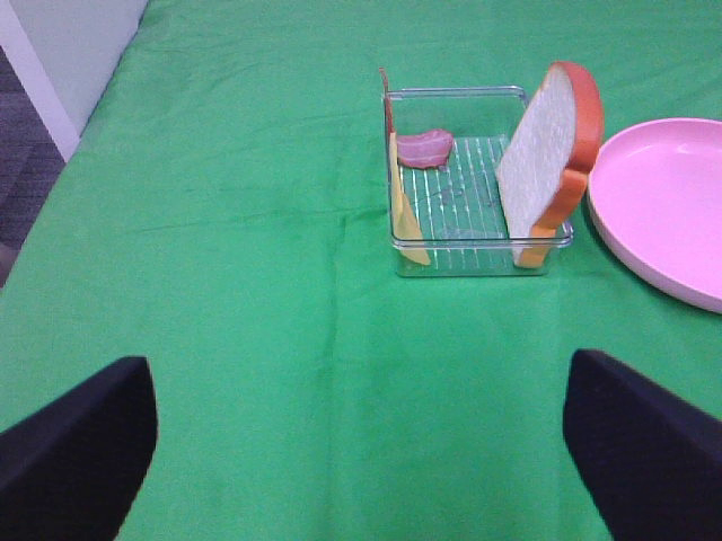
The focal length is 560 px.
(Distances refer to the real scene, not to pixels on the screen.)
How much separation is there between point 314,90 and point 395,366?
0.342 m

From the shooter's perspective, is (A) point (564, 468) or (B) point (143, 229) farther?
(B) point (143, 229)

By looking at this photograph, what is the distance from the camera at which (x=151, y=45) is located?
0.674 metres

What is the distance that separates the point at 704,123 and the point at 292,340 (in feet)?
1.366

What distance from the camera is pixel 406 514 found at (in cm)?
33.3

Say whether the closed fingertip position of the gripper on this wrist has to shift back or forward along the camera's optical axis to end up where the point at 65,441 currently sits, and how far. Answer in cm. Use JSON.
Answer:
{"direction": "back", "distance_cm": 3.4}

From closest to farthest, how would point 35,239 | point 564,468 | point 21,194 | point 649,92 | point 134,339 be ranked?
point 564,468 < point 134,339 < point 35,239 < point 649,92 < point 21,194

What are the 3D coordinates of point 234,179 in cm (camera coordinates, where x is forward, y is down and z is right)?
(52.1, -6.2, -11.6)

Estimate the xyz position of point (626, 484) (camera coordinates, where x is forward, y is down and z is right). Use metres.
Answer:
(0.099, 0.042, 0.047)

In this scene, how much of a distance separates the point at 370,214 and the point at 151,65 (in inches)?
13.61

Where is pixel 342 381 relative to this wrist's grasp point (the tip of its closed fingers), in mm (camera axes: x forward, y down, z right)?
(268, 63, -11)

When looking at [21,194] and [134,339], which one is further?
[21,194]

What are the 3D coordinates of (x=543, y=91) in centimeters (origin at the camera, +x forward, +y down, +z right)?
(42.2, -11.6, 13.9)

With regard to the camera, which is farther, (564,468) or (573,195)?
(573,195)

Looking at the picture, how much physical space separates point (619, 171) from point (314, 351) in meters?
0.318

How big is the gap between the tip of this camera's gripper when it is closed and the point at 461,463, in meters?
0.261

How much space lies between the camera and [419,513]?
0.333 m

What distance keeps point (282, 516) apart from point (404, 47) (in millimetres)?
523

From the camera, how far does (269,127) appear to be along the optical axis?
1.867 feet

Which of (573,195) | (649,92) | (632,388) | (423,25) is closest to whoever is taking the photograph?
(632,388)

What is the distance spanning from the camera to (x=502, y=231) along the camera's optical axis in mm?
473

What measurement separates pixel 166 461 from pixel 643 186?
0.442 meters

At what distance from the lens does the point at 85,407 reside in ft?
0.306

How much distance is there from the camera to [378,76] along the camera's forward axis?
62.6 centimetres

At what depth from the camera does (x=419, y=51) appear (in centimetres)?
65.7

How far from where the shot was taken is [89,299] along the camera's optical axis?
43.7cm

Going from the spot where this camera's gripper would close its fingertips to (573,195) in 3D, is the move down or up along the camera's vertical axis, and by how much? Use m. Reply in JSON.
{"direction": "up", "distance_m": 0.066}
